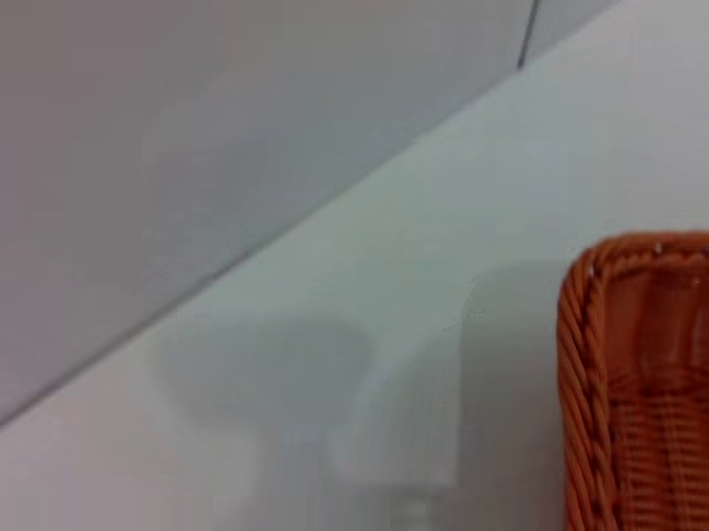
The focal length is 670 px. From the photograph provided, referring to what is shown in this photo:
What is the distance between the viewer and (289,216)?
1.310 feet

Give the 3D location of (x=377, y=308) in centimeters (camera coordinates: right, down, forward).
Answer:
(1.7, 2.3, 38.1)

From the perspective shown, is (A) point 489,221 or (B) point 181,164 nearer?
(B) point 181,164

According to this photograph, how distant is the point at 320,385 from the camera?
1.186 ft

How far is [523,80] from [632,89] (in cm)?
7.0

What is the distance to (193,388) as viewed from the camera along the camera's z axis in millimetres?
366

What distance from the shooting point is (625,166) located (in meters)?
0.418

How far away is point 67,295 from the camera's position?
0.328 meters

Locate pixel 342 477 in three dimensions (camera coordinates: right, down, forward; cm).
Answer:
(-0.2, 10.4, 33.8)

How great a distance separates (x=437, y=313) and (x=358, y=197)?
9.2cm

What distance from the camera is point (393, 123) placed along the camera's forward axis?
402 mm

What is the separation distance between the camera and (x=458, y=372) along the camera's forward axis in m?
0.361

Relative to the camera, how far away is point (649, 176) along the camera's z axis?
0.413 m

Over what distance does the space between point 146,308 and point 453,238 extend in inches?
7.10

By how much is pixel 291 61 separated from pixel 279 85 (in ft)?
0.042

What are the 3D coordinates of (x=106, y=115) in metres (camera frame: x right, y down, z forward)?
(-0.095, -0.061, 0.268)

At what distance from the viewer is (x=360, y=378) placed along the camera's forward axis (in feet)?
1.188

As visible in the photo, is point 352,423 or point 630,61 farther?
point 630,61

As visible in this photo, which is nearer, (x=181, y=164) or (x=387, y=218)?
(x=181, y=164)

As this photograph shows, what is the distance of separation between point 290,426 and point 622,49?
336 mm

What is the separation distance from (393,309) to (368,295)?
17mm
